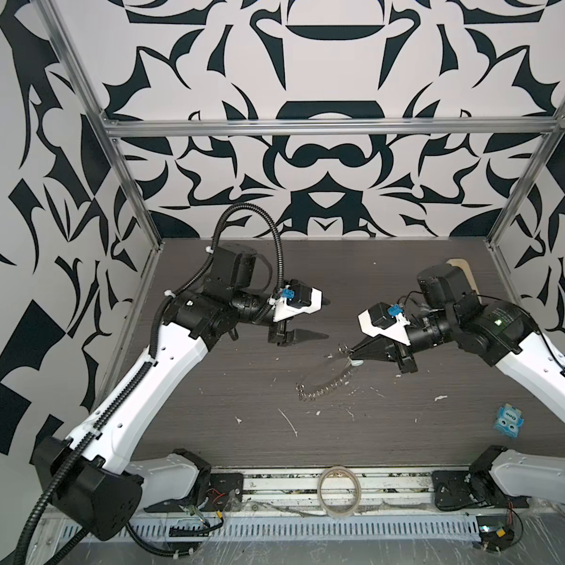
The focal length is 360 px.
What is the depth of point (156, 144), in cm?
99.9
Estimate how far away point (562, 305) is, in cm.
94.7
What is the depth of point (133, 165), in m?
1.04
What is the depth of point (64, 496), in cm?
41.6
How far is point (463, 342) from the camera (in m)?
0.51
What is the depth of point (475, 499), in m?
0.73
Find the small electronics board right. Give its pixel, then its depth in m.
(490, 527), 0.734 m
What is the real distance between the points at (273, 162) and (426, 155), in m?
0.45
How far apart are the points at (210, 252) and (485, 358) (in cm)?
43.3
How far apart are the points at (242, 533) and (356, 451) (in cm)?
28.5
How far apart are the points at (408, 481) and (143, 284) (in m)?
0.96
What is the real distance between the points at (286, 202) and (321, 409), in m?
0.64
